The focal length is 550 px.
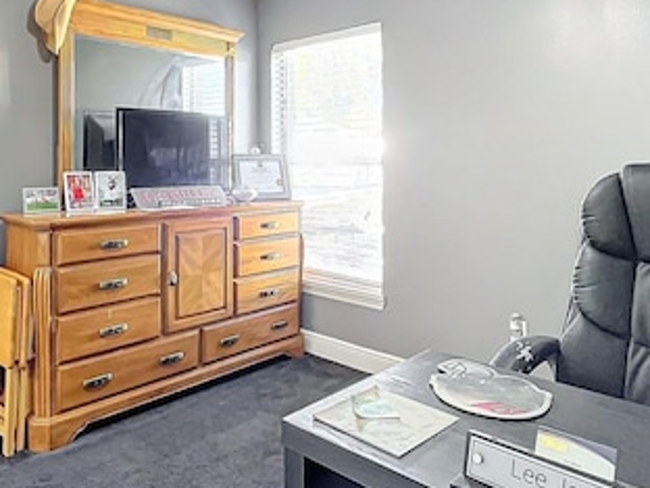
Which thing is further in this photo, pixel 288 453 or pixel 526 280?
pixel 526 280

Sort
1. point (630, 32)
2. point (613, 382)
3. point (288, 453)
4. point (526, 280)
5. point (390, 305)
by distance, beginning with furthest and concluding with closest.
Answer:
point (390, 305) > point (526, 280) > point (630, 32) > point (613, 382) > point (288, 453)

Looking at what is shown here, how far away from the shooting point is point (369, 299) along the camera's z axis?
3.31m

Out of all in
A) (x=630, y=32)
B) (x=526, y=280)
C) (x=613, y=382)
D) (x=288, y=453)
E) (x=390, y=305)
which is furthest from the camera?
(x=390, y=305)

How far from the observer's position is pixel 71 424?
8.04 feet

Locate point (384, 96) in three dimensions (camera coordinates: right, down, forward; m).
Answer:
(0.33, -0.85, 3.09)

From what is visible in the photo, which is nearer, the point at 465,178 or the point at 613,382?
the point at 613,382

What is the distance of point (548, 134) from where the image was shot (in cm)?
256

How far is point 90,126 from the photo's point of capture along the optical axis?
112 inches

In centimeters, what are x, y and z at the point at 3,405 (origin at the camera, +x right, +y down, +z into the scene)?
(-144, 70, 246)

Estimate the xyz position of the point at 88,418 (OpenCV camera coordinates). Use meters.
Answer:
(-1.07, 0.76, 2.51)

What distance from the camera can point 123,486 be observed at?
218 cm

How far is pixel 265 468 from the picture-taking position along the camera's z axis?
235 centimetres

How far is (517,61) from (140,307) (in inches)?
85.0

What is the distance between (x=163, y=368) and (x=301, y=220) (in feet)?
4.20

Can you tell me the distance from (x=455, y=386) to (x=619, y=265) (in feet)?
2.18

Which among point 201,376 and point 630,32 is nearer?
point 630,32

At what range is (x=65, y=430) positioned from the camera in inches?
95.7

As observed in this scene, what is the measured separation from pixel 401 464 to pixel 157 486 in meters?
1.54

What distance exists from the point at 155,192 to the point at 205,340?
0.85 m

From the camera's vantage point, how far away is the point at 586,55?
241cm

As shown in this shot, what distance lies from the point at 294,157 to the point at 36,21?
5.77ft

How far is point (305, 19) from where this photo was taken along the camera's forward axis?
3413mm
